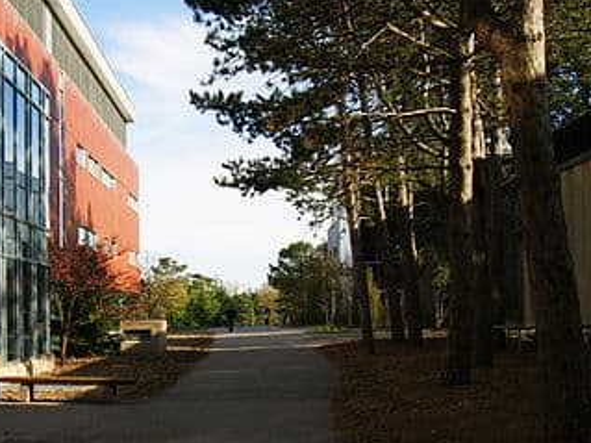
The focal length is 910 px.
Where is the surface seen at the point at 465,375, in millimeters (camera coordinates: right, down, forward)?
(2751, 2506, 14995)

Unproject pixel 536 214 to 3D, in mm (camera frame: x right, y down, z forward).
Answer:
(2153, -57, 8463)

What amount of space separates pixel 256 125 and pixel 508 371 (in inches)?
265

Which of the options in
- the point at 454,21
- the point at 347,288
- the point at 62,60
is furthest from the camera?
the point at 347,288

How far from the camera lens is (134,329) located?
106 ft

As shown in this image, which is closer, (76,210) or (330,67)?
(330,67)

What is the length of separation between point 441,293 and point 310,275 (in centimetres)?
1599

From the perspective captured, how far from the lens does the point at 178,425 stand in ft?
42.1

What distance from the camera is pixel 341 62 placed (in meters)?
15.5

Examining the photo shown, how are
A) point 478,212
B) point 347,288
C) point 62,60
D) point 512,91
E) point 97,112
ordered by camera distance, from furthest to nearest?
point 347,288, point 97,112, point 62,60, point 478,212, point 512,91

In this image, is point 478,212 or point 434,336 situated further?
point 434,336

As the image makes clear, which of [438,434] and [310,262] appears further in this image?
[310,262]

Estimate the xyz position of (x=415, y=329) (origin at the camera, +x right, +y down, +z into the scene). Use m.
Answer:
(3.45, 3.11, 26.57)

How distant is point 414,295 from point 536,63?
709 inches

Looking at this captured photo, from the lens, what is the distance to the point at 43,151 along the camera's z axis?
25.3 m

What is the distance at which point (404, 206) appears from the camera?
89.3ft

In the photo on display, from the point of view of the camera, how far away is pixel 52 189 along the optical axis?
33.0 m

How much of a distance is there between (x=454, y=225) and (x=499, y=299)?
10946 mm

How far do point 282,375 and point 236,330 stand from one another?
3877 centimetres

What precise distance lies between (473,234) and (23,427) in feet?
31.9

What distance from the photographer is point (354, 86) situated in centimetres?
1993

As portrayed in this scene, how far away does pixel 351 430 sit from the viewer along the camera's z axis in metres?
11.9

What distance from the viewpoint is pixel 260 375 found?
21.2m
